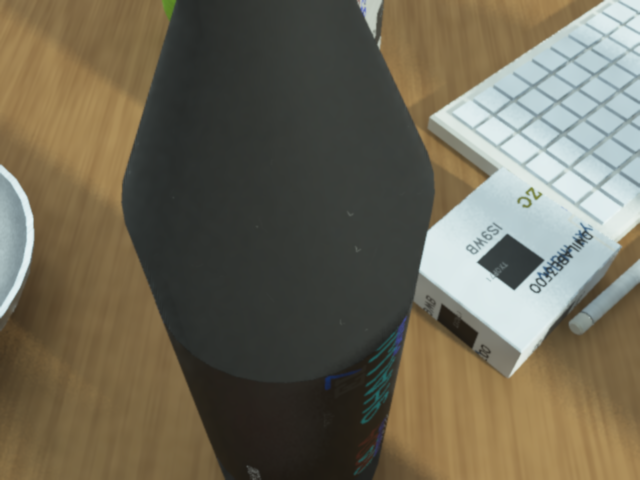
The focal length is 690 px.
Question: what's the gap in depth from point 221,80 to the box located at 509,269
Give it in m. Leave out the unit.
Answer: 0.217

Question: Point 251,119 and point 331,474: which one is nearer to the camera?
Answer: point 251,119

Question: Camera distance of point 335,343 (m)? Leave out the unit.
Answer: 0.163

Question: Estimate how far from the lens point 74,34 is. Give it in m. Leave out the unit.
Answer: 0.490

Question: depth of point 493,229
Give it in m. Leave out the unit.
Answer: 0.352

